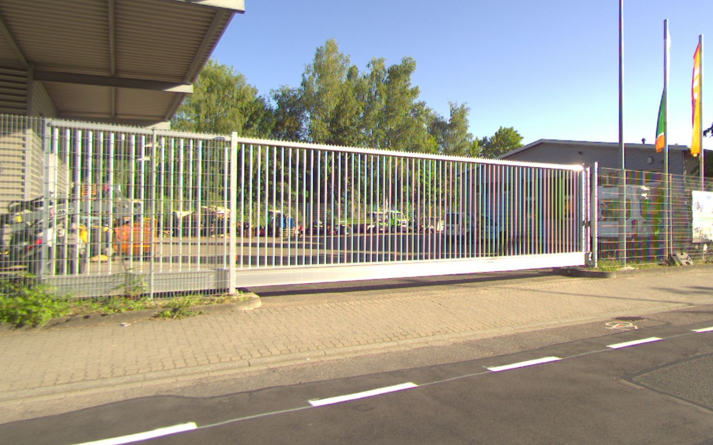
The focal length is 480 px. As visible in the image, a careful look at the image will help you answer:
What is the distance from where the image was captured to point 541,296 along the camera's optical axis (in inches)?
336

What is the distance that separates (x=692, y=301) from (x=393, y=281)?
5.57 meters

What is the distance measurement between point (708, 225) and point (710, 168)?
16.2ft

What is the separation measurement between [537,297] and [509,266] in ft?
13.8

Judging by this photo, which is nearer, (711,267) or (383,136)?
(711,267)

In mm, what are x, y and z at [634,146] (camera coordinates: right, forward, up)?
(13864, 22765, 3653)

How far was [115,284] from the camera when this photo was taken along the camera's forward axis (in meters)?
7.09

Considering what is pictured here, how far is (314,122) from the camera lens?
163ft

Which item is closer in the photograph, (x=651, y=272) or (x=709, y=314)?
(x=709, y=314)

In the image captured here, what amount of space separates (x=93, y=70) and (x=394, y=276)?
1122 centimetres

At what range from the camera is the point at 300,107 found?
54450mm

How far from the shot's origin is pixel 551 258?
11.2 meters

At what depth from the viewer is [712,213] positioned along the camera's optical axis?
1406cm

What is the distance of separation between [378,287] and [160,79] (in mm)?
11034

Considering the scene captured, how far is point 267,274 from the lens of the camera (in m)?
8.16

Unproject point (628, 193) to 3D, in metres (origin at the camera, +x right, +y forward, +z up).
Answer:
(10.00, 16.85, 1.00)

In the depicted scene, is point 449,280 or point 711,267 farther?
point 711,267

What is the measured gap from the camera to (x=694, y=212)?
44.9 ft

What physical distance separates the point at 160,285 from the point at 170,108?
54.1 feet

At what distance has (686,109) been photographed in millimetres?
15443

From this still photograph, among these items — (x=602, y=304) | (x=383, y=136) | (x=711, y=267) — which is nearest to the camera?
(x=602, y=304)

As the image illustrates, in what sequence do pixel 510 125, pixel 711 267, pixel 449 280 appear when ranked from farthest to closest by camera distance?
pixel 510 125 > pixel 711 267 > pixel 449 280

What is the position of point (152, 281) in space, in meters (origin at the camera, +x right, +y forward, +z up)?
(-3.06, 7.45, -0.86)
